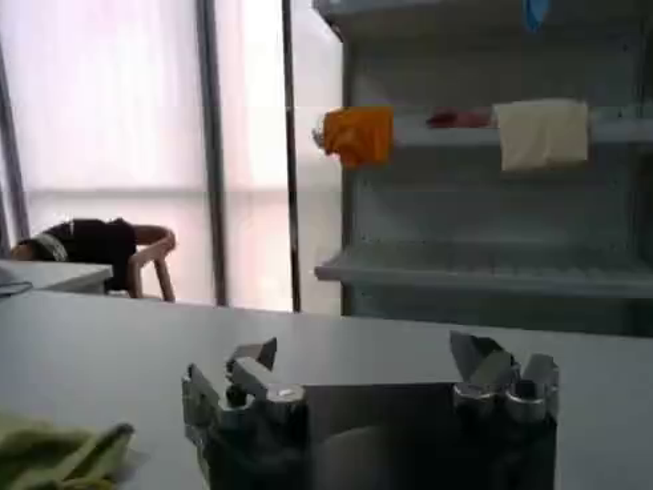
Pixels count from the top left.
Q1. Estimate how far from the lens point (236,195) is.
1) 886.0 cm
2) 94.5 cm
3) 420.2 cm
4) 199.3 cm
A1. 4)

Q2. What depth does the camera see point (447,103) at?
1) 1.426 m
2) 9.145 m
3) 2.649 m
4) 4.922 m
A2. 1)

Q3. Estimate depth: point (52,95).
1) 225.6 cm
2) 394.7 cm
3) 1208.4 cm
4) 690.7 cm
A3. 1)

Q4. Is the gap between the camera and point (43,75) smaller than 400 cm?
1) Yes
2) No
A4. 1)

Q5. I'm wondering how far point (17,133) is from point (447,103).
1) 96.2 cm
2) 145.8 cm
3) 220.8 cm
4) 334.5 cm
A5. 3)

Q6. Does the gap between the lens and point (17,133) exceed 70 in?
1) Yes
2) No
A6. 1)

